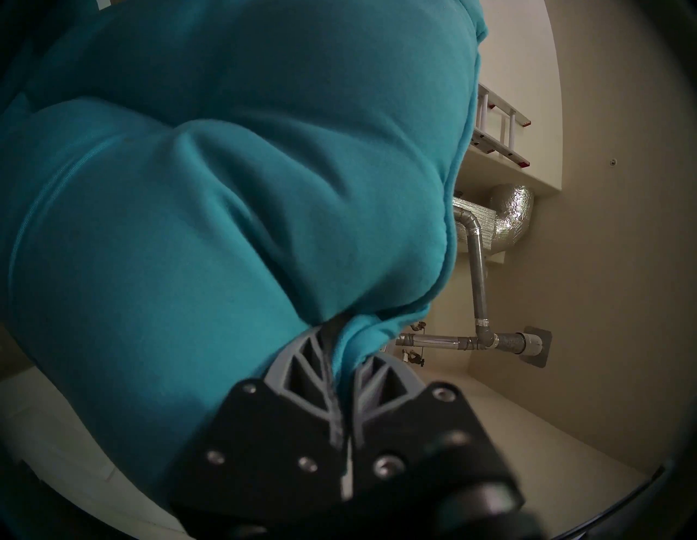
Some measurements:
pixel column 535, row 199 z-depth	2.2 m
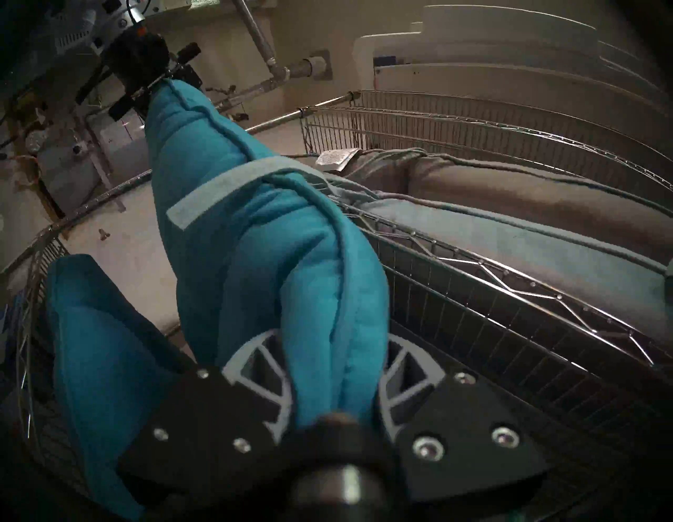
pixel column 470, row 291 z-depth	0.2 m
